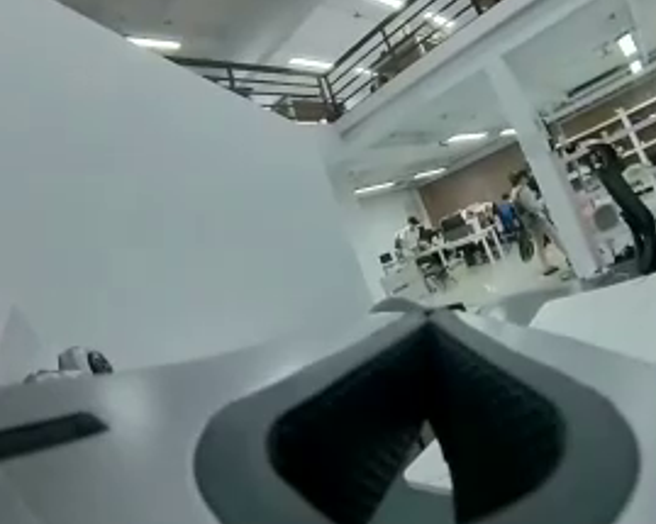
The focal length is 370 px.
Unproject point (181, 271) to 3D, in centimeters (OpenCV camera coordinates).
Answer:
(-67.5, 6.5, 178.0)

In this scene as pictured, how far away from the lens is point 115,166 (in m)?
1.667

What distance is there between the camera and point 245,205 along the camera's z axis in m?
2.129

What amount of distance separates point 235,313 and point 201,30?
5883 mm

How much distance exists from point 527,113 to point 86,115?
10.955 ft

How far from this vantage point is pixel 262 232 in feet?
7.086

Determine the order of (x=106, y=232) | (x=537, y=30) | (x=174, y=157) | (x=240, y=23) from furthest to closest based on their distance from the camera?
(x=240, y=23) → (x=537, y=30) → (x=174, y=157) → (x=106, y=232)

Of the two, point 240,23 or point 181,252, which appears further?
point 240,23

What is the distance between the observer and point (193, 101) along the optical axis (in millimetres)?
2065

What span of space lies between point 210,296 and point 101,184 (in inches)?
27.79

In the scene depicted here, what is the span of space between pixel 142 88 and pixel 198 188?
638mm

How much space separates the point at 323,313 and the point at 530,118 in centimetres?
249.5

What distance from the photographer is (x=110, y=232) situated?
159.6 centimetres

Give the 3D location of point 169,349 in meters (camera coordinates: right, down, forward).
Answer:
(-0.676, 0.392, 1.662)

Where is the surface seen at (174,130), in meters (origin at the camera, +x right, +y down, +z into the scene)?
(-0.864, -0.660, 1.931)

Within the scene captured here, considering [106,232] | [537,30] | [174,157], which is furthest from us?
[537,30]

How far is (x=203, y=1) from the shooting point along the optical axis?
4.993 meters

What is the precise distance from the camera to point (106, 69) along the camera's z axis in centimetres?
171.2

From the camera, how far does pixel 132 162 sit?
173.1 cm

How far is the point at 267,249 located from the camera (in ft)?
7.038

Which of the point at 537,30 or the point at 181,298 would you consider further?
the point at 537,30

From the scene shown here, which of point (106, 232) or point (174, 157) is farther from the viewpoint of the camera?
point (174, 157)

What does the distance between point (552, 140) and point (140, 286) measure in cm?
335.7
